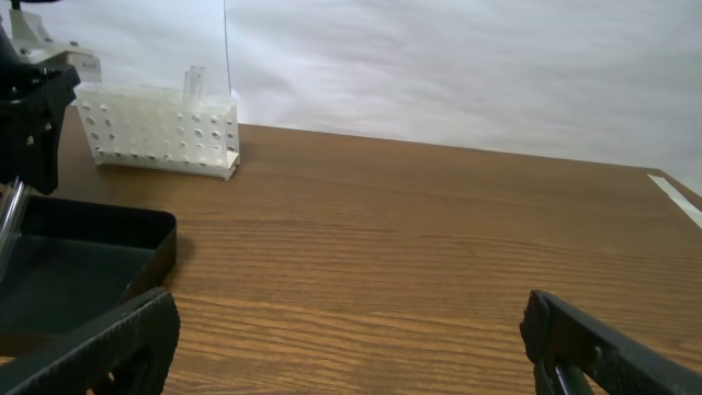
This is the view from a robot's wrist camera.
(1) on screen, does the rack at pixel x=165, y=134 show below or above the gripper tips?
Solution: above
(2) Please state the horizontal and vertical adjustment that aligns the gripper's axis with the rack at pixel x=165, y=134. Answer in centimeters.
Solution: 23.8 cm to the left / 6.6 cm down
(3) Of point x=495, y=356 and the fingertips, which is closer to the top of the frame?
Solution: the fingertips
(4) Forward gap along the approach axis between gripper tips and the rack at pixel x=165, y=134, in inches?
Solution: 14.1 in
